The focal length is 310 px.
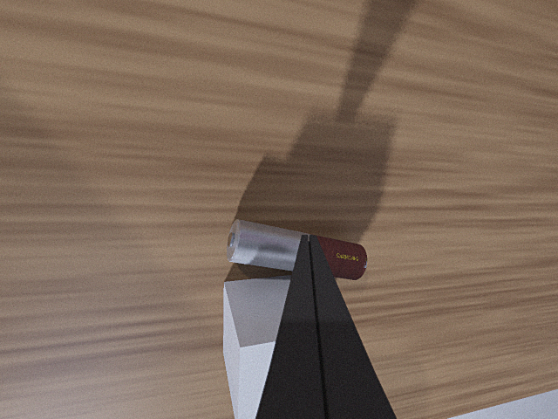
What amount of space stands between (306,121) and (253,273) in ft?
0.248

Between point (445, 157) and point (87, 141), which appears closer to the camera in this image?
point (87, 141)

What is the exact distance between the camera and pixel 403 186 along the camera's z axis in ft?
0.523

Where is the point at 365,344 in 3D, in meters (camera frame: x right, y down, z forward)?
(0.054, 0.084, 0.191)

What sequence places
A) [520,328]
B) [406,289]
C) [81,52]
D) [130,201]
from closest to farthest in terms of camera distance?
[81,52] → [130,201] → [406,289] → [520,328]

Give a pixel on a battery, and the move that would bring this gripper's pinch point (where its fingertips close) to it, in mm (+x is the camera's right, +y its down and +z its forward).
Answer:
(284, 249), offset (-9, 2, 8)

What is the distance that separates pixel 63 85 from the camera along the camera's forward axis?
0.103 metres

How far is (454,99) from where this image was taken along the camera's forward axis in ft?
0.495

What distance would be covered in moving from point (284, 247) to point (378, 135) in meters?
0.070

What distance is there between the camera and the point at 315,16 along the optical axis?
0.392 ft

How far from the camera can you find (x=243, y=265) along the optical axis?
14.7 cm

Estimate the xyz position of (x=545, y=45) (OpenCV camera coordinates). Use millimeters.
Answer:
(136, -84, 157)

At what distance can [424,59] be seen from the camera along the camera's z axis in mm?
139

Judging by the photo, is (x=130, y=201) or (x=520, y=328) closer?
(x=130, y=201)

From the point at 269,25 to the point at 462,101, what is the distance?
103mm

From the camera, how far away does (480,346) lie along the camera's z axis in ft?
0.756

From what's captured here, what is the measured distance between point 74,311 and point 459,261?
0.210 metres

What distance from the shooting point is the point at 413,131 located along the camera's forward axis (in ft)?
0.493
